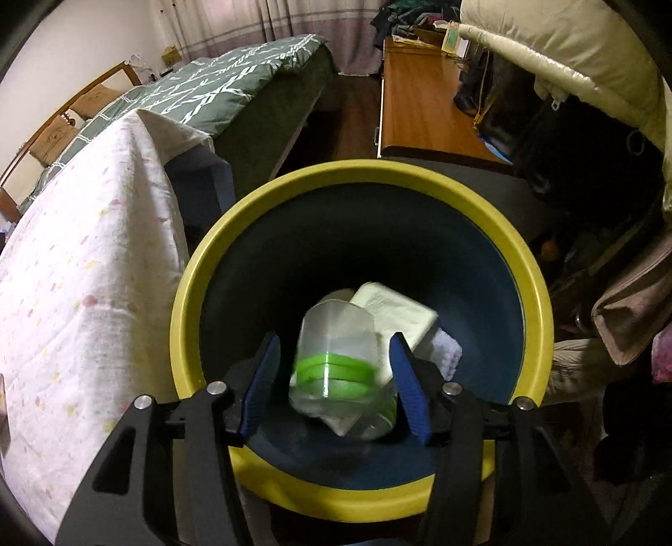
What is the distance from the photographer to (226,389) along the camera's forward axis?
71 millimetres

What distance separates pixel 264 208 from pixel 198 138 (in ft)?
0.808

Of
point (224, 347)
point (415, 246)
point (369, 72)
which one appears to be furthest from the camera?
point (369, 72)

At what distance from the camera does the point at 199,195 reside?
0.399 m

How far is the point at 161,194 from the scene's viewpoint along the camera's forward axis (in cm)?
21.1

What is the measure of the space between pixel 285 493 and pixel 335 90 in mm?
2559

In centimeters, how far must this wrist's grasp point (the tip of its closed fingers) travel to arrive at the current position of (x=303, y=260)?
10.6

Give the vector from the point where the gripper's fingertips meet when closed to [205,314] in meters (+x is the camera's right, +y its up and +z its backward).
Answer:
(-0.085, 0.011, -0.024)

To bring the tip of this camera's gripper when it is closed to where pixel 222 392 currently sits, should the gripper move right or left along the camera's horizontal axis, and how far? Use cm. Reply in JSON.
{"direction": "left", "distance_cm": 3.6}

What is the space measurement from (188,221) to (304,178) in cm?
34.0

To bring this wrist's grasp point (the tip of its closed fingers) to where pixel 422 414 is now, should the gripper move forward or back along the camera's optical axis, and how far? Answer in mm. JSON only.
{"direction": "back", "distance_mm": 61}

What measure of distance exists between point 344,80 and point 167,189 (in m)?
2.614

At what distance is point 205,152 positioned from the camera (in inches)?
13.10

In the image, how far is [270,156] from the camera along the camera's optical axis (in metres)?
0.879

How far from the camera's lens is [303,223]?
8.11 inches

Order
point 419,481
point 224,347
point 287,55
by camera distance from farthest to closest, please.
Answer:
point 287,55 → point 224,347 → point 419,481

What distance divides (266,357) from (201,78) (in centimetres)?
154.0

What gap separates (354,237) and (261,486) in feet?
0.636

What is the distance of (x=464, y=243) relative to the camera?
0.589 feet

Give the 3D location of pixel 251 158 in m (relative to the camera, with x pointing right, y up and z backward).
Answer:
(-0.270, 0.385, -0.762)

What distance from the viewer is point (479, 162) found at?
14.81 inches

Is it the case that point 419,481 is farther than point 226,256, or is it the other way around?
point 226,256

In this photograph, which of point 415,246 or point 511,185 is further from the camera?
point 511,185

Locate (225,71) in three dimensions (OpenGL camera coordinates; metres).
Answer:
(-0.555, 1.045, -0.926)

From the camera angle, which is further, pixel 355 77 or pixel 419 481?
pixel 355 77

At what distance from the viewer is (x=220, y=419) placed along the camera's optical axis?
0.061 meters

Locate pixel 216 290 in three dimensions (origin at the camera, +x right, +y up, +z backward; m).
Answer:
(-0.081, -0.011, -0.166)
